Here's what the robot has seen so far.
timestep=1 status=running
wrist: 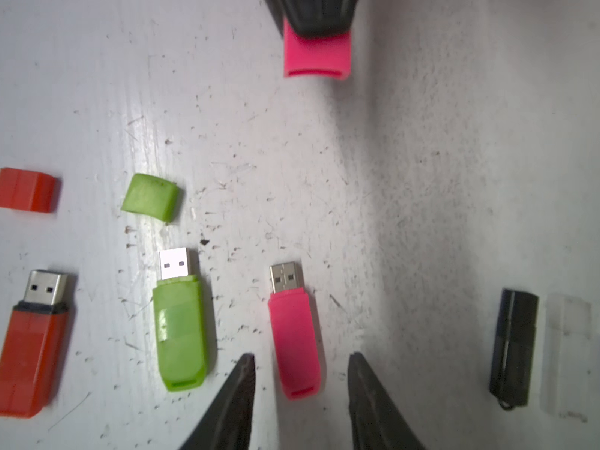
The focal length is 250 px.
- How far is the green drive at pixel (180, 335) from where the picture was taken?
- 108 millimeters
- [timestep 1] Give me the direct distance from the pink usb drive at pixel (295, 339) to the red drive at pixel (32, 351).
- 106 millimeters
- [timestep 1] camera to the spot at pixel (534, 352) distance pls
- 133 millimeters
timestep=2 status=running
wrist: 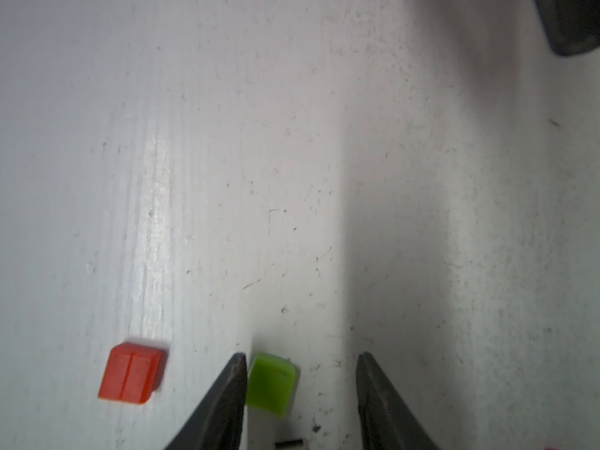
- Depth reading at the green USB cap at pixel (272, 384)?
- 101 millimeters
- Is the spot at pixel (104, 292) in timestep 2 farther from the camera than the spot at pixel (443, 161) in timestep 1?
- no
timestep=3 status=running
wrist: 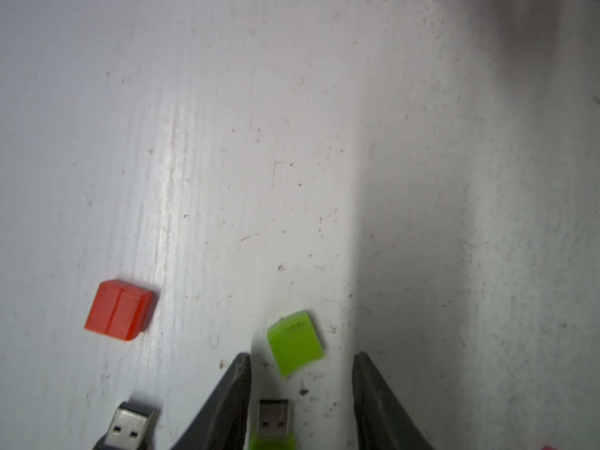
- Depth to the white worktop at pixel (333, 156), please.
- 110 millimeters
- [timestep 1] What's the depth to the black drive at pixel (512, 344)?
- 124 millimeters
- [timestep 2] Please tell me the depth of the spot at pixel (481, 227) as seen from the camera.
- 130 millimeters
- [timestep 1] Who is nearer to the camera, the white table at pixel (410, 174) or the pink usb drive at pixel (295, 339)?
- the pink usb drive
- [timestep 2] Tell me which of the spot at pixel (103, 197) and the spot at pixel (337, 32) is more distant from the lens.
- the spot at pixel (337, 32)
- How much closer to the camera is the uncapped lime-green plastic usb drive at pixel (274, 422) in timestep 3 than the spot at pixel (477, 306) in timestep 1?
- 33 millimeters
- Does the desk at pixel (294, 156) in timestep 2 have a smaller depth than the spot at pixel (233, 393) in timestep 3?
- no
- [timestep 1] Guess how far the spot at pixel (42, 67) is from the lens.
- 119 millimeters
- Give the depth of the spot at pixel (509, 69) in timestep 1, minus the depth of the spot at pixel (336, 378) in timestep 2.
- 34 millimeters
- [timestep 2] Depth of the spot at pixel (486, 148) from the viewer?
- 134 millimeters
